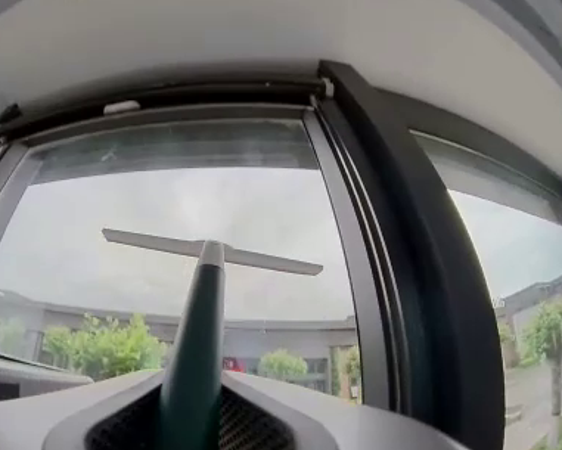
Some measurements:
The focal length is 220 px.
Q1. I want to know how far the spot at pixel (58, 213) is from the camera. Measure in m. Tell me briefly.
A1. The z-distance from the camera to the spot at pixel (58, 213) is 0.318 metres.

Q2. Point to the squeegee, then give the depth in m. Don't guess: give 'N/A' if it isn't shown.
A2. (202, 316), 0.095 metres

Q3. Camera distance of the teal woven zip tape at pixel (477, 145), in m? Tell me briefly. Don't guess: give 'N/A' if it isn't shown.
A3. N/A

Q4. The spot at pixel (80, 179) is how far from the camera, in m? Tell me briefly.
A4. The camera sees the spot at pixel (80, 179) at a depth of 0.370 metres.

